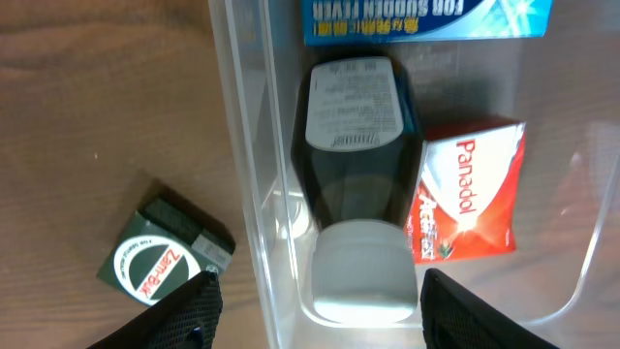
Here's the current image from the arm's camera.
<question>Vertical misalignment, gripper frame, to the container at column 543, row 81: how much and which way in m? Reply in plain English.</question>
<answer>The up/down offset of the container at column 543, row 81 from the tool axis, in the gripper's own frame, is 0.044 m up.</answer>
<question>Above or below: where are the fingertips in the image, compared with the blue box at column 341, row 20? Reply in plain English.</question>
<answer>The fingertips appear below the blue box at column 341, row 20 in the image.</answer>
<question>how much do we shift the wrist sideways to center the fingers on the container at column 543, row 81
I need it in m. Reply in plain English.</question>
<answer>With respect to the gripper tips, the lateral displacement of the container at column 543, row 81 is 0.123 m to the right.</answer>
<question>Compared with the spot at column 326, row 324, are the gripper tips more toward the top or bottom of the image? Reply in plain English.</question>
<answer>The gripper tips are closer to the top edge than the spot at column 326, row 324.</answer>
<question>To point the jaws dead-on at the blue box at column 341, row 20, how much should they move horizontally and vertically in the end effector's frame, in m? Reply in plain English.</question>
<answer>The in-plane displacement from the gripper axis to the blue box at column 341, row 20 amounts to 0.013 m to the right and 0.072 m up.</answer>
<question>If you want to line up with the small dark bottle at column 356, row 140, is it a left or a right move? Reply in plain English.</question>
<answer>With the gripper as reference, the small dark bottle at column 356, row 140 sits to the right.</answer>
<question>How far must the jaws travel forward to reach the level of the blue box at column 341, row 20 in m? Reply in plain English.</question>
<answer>The blue box at column 341, row 20 lies ahead of the gripper tips, along the gripper axis, by 0.074 m.</answer>
